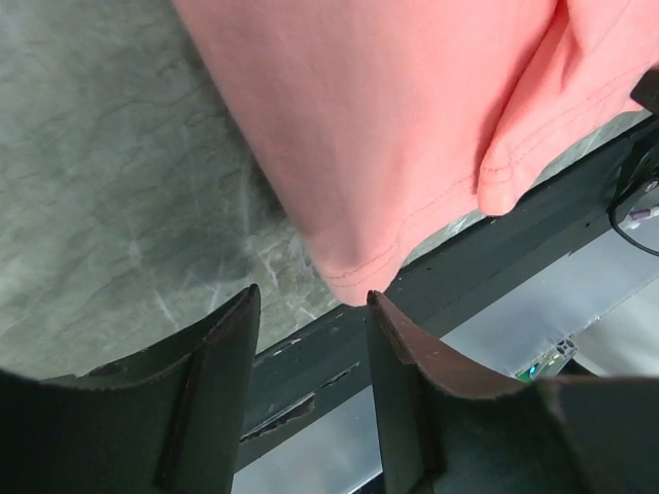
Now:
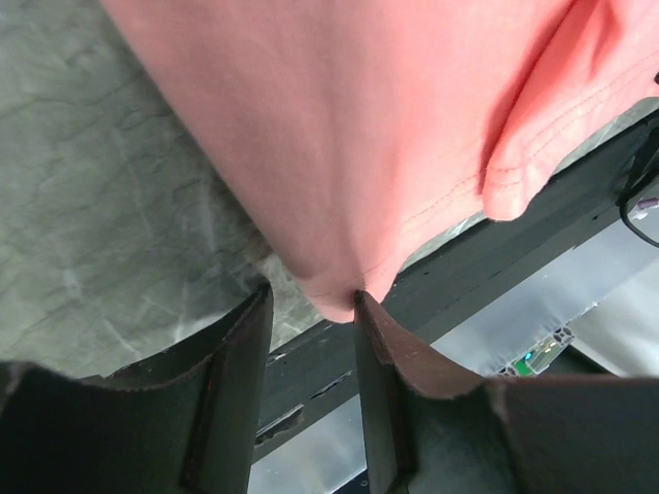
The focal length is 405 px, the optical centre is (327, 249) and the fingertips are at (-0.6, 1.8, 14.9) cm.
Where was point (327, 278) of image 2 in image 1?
[341, 261]
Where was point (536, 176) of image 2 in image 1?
[524, 177]
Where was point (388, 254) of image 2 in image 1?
[393, 245]
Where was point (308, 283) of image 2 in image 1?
[325, 265]
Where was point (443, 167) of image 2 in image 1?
[441, 167]
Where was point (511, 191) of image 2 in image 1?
[501, 189]
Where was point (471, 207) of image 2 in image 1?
[467, 205]
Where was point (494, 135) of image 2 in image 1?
[486, 140]
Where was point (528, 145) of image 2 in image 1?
[515, 149]
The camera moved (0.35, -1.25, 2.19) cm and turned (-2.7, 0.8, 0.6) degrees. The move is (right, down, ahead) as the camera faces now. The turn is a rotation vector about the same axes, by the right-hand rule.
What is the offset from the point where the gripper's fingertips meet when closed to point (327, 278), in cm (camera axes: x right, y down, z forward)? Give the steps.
Match in image 1: (341, 261)
Lens distortion: small
Corrected for the turn = (341, 261) rotated by (2.7, -0.8, -0.6) degrees = (335, 242)
Parallax in y = 242 - 278 = -36 px
Pixels from centre = 242 - 249 = -7 px
Depth = (focal length * move down - pixels from centre * move ahead) / parallax = (405 * (-1.25) - (-7) * 2.19) / (-36) = (-506.25 - (-15.33)) / (-36) = -490.92 / (-36) = 13.6 cm
Right of the camera = (x - centre x) * depth / focal length = (327 - 327) * 13.6 / 405 = 0.0 cm
Down from the camera = (y - centre y) * depth / focal length = (278 - 249) * 13.6 / 405 = 1.0 cm
From the fingertips = (right, down, depth) - fingertips = (0.0, 1.0, 13.6) - (-0.6, 1.8, 14.9) = (0.6, -0.8, -1.3) cm
Between the fingers? maybe
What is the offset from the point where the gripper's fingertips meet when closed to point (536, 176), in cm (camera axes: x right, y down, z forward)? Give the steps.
Match in image 1: (524, 177)
Lens distortion: small
Corrected for the turn = (524, 177) rotated by (2.7, -0.8, -0.6) degrees = (518, 156)
Parallax in y = 156 - 176 = -20 px
Pixels from centre = 156 - 249 = -93 px
Depth = (focal length * move down - pixels from centre * move ahead) / parallax = (405 * (-1.25) - (-93) * 2.19) / (-20) = (-506.25 - (-203.67)) / (-20) = -302.58 / (-20) = 15.1 cm
Right of the camera = (x - centre x) * depth / focal length = (536 - 327) * 15.1 / 405 = 7.8 cm
Down from the camera = (y - centre y) * depth / focal length = (176 - 249) * 15.1 / 405 = -2.7 cm
From the fingertips = (right, down, depth) - fingertips = (7.8, -2.7, 15.1) - (-0.6, 1.8, 14.9) = (8.4, -4.5, 0.2) cm
Between the fingers? no
